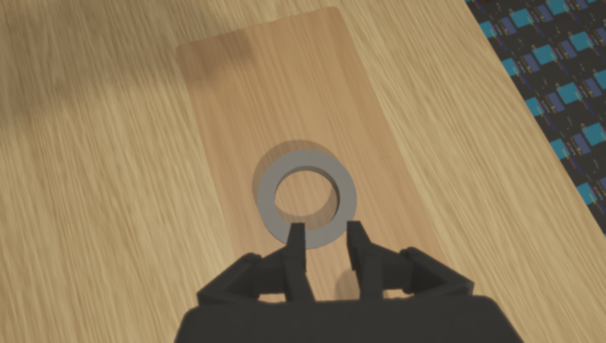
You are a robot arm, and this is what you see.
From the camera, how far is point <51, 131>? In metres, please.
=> It's 0.434 metres away.
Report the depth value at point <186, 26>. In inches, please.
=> The camera is 19.0 inches from point <186, 26>.
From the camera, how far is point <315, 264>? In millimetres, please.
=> Somewhere near 410 millimetres.
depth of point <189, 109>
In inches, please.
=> Point <189, 109> sits about 17.8 inches away.
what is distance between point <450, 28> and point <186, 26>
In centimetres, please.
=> It comes to 37.6 centimetres.
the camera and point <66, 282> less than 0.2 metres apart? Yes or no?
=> No
